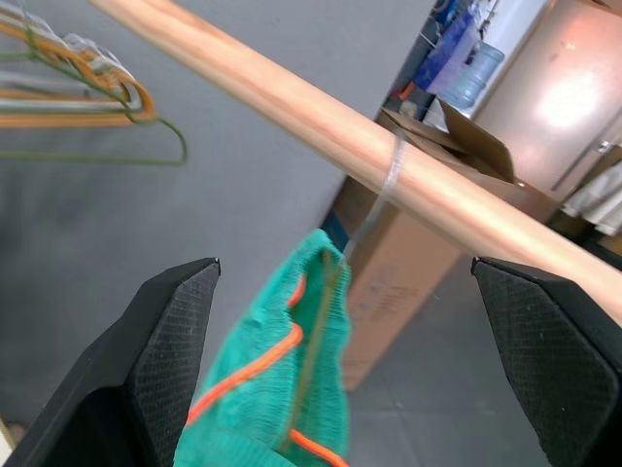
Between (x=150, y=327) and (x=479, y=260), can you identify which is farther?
(x=479, y=260)

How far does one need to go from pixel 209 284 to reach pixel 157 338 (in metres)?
0.03

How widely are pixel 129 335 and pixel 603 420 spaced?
8.1 centimetres

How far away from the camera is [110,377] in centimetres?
5.9

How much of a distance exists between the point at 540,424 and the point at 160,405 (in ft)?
0.24

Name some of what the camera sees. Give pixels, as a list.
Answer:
- wooden rail (429, 175)
- teal-green shorts (259, 399)

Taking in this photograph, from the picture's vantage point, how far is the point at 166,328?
7.2 cm

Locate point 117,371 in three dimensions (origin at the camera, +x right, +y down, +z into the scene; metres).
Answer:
(-0.030, 0.022, 0.060)

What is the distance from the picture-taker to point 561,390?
7.0cm

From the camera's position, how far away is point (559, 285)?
78 millimetres

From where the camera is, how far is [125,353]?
63 mm

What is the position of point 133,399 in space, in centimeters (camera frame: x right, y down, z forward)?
(-2.7, 2.6, 6.0)

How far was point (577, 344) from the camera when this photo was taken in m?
0.07

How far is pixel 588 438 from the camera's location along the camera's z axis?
0.06 meters

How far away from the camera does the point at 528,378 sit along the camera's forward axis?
0.08 meters
